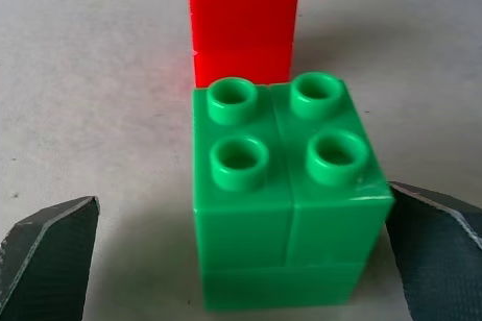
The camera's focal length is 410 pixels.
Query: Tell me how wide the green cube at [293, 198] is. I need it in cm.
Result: Around 3.3 centimetres
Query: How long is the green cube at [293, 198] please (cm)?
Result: Around 4.7 centimetres
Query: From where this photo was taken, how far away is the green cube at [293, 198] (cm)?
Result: Around 6.8 centimetres
